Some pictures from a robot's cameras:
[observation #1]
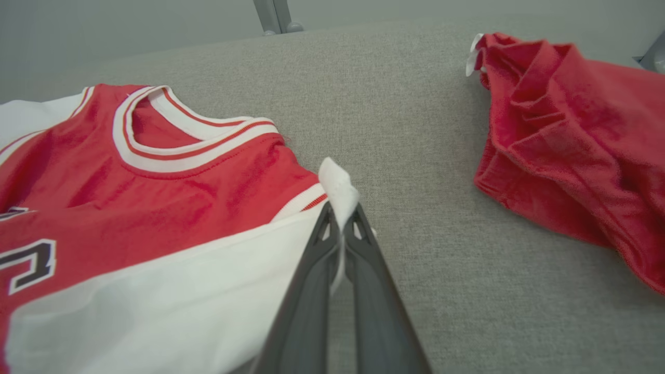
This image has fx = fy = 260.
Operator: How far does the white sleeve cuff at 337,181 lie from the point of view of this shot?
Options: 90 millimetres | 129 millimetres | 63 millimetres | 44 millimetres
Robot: 90 millimetres
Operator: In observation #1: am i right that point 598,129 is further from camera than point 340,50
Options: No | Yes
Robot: No
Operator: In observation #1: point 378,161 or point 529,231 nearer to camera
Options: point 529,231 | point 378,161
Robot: point 529,231
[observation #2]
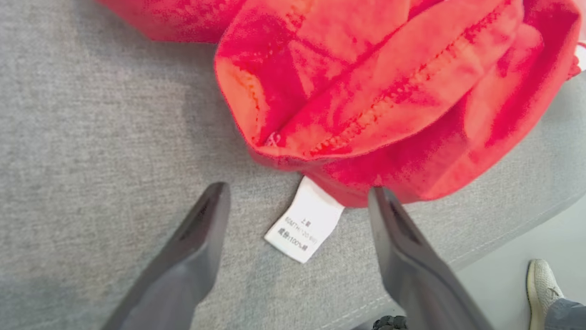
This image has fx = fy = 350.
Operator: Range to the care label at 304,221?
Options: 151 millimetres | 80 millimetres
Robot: 151 millimetres
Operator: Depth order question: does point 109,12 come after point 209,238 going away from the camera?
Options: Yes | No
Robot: Yes
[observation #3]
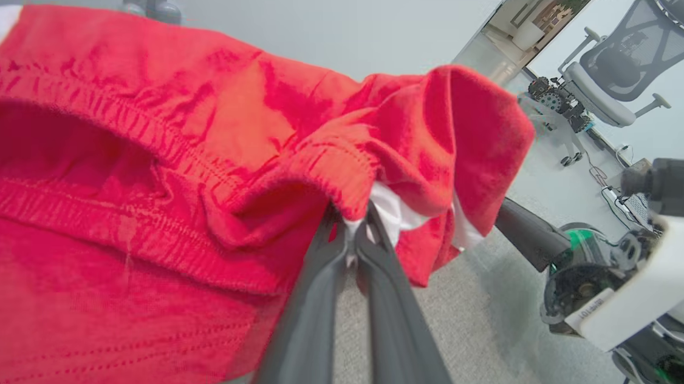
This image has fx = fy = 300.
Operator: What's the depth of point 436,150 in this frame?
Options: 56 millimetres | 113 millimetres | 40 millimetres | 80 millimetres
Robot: 113 millimetres
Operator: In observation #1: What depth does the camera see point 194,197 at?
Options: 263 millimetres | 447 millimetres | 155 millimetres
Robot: 155 millimetres
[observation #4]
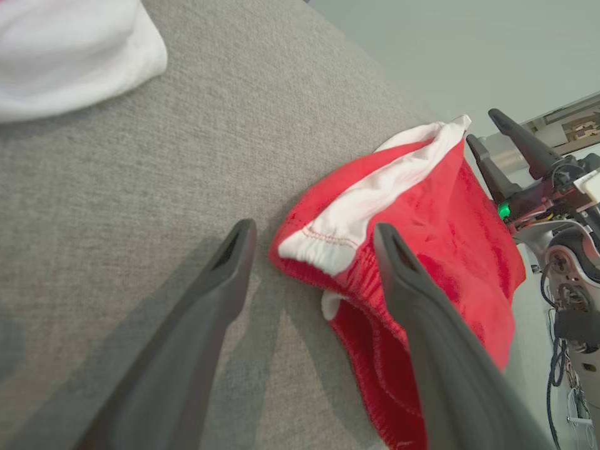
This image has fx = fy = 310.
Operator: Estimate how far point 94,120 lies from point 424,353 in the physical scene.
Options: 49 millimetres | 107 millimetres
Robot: 107 millimetres
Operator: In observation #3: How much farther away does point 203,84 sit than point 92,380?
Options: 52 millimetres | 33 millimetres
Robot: 52 millimetres
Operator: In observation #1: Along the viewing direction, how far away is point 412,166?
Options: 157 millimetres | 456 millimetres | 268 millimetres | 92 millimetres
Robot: 157 millimetres
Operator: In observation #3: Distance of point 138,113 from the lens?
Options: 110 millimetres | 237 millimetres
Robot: 110 millimetres
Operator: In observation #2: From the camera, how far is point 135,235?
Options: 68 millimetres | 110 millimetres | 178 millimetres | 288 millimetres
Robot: 110 millimetres
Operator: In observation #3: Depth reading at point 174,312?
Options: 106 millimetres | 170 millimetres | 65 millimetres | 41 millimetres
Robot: 106 millimetres
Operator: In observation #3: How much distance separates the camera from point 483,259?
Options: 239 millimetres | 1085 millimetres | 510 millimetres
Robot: 239 millimetres
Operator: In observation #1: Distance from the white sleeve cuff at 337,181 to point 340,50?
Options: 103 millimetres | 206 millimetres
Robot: 206 millimetres
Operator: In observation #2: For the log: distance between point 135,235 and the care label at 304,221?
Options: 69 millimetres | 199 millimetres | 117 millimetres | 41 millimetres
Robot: 69 millimetres
